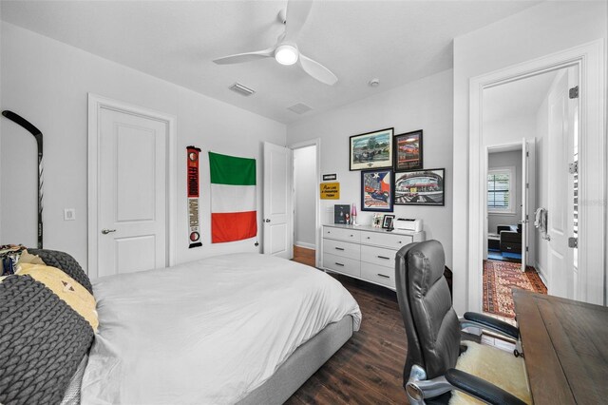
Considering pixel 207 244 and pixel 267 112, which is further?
pixel 267 112

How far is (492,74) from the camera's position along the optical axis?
201 cm

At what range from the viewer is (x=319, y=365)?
166cm

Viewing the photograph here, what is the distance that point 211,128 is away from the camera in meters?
3.41

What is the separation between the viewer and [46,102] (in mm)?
2145

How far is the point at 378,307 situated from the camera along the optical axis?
2652 mm

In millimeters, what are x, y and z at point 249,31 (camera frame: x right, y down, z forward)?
(-498, -1554, 2051)

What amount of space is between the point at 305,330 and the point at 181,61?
2.97 meters

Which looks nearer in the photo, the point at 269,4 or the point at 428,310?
the point at 428,310

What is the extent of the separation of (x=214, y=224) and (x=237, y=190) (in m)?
0.66

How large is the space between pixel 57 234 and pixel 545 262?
5.93 m

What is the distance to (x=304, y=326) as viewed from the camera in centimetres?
151

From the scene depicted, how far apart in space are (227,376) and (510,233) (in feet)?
18.4

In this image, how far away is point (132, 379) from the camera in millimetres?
879

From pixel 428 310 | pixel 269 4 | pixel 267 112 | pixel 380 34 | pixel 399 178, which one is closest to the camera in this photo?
pixel 428 310

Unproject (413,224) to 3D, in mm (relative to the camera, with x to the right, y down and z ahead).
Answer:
(1372, 279, 2814)

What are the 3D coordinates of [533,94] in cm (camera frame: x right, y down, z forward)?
(319, -150, 313)

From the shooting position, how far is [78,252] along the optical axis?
231 cm

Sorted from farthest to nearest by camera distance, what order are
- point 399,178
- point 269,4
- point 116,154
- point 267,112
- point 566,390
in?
1. point 267,112
2. point 399,178
3. point 116,154
4. point 269,4
5. point 566,390

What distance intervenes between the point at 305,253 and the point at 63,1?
189 inches

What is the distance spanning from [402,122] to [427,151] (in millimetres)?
562

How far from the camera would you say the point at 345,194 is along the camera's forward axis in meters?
3.78
